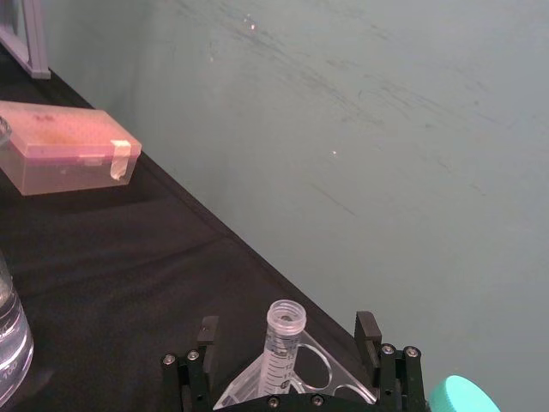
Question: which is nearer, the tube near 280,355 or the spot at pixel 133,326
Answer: The tube near 280,355.

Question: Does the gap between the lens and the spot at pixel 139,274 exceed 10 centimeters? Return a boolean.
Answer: True

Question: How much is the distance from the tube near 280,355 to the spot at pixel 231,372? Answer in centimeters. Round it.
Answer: 13 centimeters.

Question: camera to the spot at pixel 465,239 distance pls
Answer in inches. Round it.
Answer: 23 inches.

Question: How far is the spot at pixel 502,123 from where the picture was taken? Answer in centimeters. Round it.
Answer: 53 centimeters.

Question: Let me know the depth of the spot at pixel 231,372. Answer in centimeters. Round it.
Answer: 27 centimeters.

